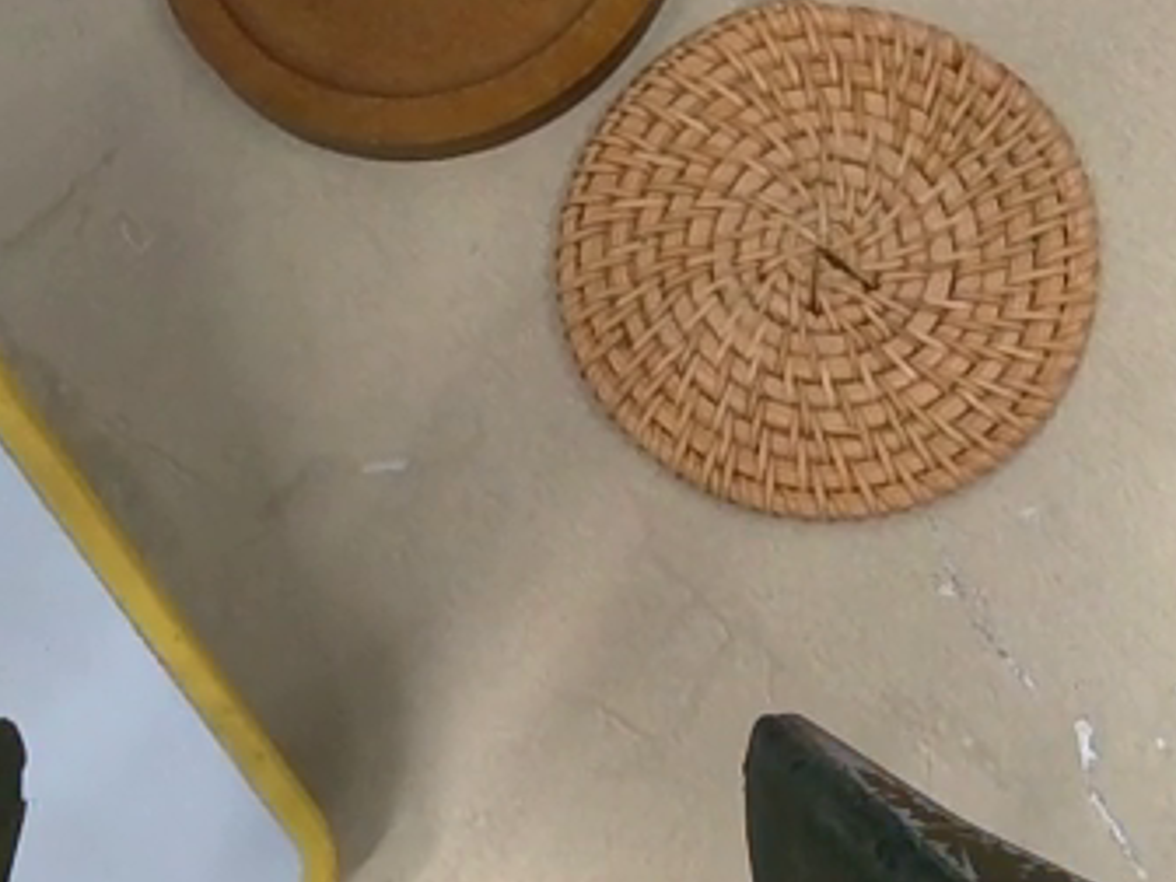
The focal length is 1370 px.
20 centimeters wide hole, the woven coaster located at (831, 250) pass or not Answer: yes
